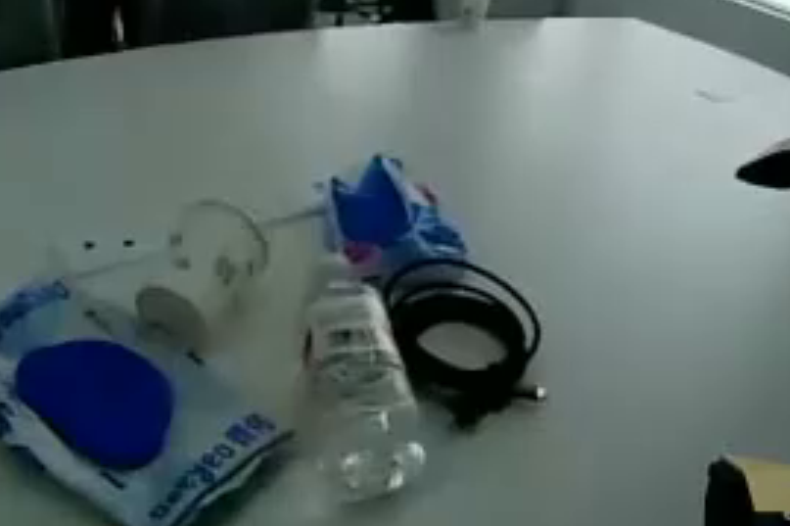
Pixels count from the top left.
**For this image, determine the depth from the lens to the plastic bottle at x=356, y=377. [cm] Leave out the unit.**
32.1

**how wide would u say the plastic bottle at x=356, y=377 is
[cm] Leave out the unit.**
5.3

